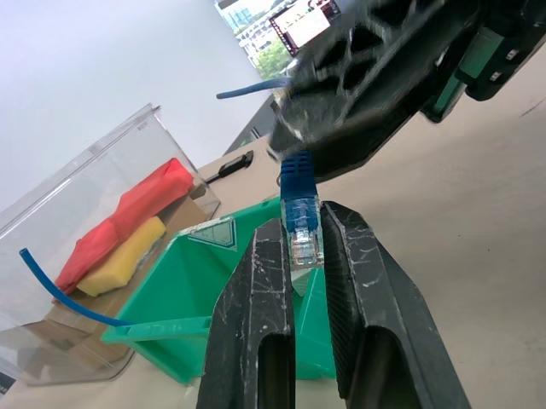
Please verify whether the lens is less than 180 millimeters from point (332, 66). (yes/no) yes
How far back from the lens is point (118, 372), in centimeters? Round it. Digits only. 36
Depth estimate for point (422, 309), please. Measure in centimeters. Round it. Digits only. 6
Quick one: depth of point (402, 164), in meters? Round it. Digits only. 0.33
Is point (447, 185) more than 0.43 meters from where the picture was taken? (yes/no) no
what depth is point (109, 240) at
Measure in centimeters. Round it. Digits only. 39
